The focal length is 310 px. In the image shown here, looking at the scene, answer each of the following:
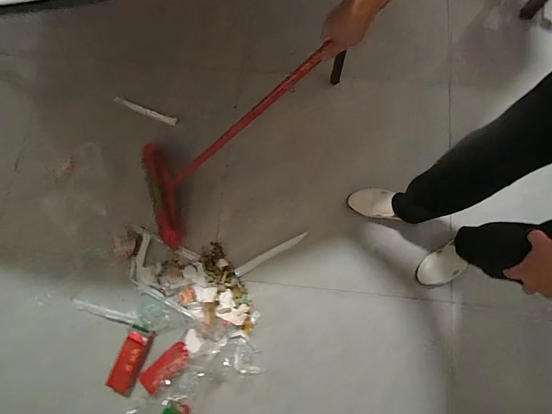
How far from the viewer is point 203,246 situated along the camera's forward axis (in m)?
1.063

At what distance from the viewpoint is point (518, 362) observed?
54.38 inches

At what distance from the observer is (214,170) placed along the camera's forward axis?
3.937ft

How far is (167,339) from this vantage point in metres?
0.995

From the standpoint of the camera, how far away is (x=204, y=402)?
3.093 ft

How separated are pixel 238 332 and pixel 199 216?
0.425 metres

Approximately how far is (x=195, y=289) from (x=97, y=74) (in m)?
0.869

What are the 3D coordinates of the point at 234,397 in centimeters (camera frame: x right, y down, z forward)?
(-12.8, 59.5, 96.0)

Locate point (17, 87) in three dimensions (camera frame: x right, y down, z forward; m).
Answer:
(-0.974, -0.452, 1.160)

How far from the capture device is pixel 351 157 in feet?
4.250

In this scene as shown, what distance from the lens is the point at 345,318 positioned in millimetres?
1020

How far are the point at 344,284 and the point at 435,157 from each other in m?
0.644

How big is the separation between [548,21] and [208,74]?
1270mm

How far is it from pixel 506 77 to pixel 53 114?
1776 mm

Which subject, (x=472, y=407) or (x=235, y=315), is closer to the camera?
(x=235, y=315)

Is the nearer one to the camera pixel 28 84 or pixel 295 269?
pixel 295 269

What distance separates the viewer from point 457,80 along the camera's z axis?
122.5 cm

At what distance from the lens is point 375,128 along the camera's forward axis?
1.295 m

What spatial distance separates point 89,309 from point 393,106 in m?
1.379

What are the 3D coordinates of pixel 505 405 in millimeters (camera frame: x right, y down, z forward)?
(946, 819, 1272)

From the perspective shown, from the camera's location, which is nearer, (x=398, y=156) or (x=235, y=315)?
(x=235, y=315)
